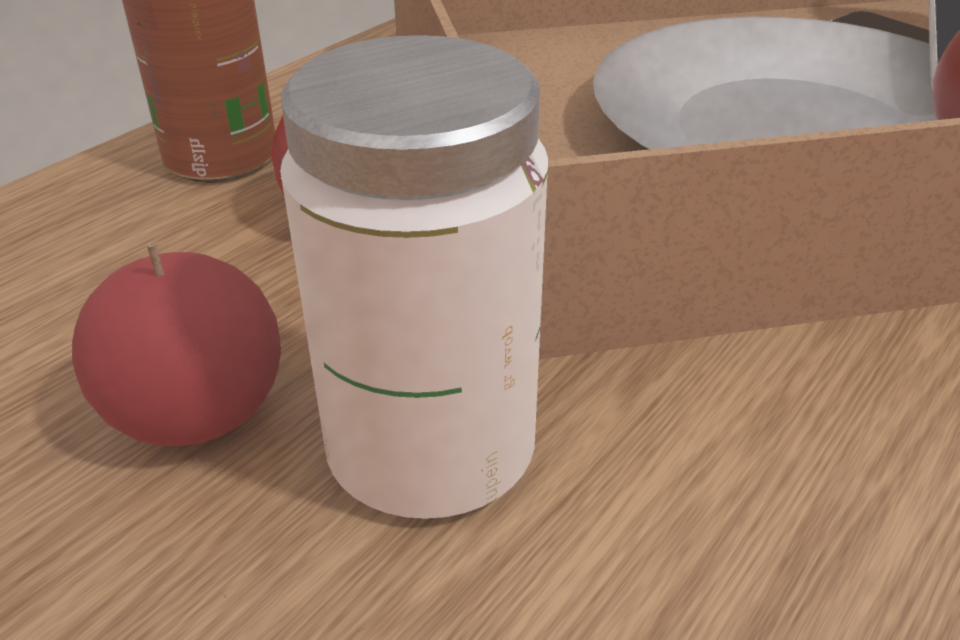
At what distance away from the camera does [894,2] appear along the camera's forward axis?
0.58m

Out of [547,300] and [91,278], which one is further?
[91,278]

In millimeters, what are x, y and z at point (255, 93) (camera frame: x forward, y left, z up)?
(394, 98, 99)

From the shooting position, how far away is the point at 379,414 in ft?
0.75

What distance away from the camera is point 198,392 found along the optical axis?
9.85 inches

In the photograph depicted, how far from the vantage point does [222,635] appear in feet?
0.75

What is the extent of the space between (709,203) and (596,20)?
306mm

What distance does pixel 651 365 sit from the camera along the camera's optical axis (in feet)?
1.01

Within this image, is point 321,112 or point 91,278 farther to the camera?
point 91,278

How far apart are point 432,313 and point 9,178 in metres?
1.81

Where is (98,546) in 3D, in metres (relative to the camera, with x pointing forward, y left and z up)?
(0.250, 0.106, -0.063)

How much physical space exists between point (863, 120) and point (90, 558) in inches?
15.27

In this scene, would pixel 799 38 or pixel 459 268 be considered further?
pixel 799 38

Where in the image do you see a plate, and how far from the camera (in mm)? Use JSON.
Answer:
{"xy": [761, 80], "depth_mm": 478}

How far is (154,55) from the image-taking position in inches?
14.57

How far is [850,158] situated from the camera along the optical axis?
285 mm

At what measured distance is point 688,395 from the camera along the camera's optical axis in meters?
0.30

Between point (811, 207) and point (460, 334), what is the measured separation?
5.74 inches
